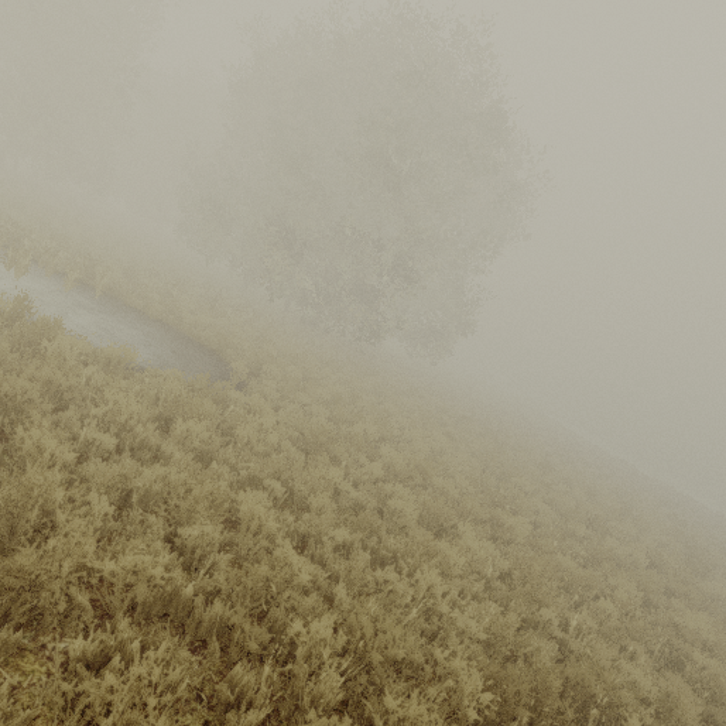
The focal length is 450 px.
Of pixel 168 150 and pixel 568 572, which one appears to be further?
pixel 168 150

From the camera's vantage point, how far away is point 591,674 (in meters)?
5.41

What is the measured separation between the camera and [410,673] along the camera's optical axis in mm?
4334

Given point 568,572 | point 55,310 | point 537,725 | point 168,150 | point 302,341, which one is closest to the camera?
point 537,725

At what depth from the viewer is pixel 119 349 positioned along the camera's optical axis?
771 cm

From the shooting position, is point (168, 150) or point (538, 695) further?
point (168, 150)

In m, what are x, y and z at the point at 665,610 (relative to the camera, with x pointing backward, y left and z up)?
(-9.27, -5.96, -4.92)

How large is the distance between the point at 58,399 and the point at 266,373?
699 cm

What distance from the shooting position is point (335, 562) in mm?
5578

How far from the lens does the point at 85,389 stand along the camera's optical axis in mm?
6457

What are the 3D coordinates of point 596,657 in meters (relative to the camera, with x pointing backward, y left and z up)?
(-5.90, -2.96, -3.77)

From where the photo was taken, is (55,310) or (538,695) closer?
(538,695)

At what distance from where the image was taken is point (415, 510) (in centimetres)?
749

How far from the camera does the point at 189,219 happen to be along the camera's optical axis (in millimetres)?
31378

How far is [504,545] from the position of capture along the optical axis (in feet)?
29.5

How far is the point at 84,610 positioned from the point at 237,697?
53.7 inches

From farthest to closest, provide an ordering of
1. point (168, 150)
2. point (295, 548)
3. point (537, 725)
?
point (168, 150) > point (295, 548) > point (537, 725)

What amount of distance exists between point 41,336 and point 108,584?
531 centimetres

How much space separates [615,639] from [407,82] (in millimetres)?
20532

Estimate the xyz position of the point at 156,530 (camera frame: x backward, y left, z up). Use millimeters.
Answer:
(-4475, 2141, -1728)

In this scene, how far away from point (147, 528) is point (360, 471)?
4.51 meters

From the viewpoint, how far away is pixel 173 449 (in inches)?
235

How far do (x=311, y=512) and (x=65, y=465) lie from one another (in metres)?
3.10
